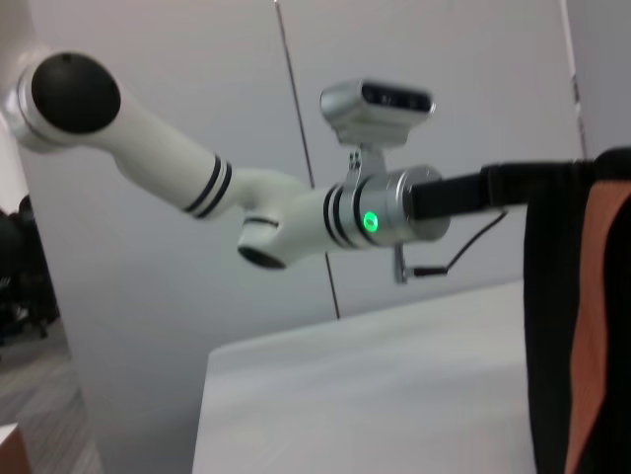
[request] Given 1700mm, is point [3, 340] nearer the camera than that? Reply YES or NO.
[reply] NO.
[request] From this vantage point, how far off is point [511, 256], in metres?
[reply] 0.909m.
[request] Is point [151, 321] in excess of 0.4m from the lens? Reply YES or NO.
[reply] YES.
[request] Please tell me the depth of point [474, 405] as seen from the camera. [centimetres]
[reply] 52.4cm.
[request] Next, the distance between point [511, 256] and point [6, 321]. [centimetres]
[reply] 360.1cm.
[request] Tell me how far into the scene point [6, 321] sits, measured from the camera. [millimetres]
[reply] 3700mm.
